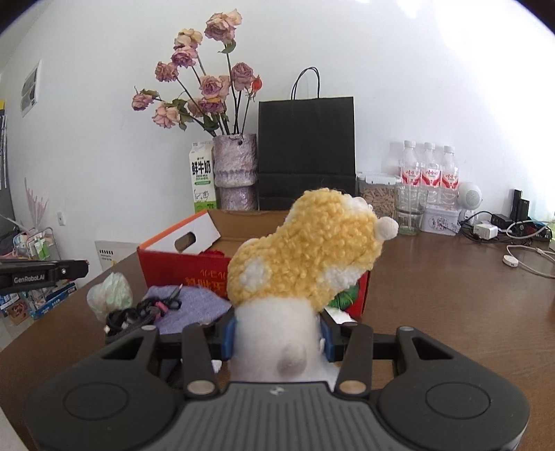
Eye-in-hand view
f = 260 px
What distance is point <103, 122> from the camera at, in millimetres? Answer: Approximately 855 mm.
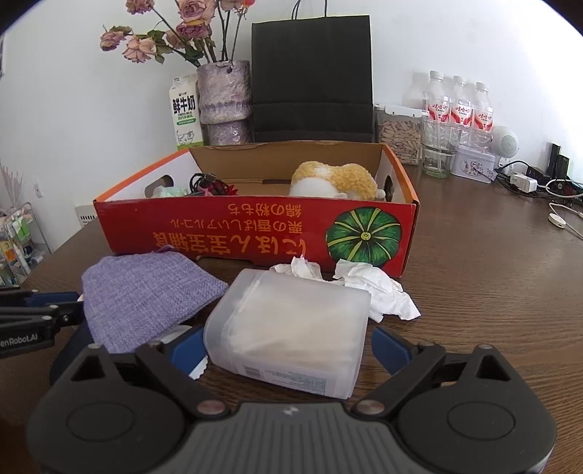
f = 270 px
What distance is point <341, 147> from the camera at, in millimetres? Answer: Approximately 372 mm.
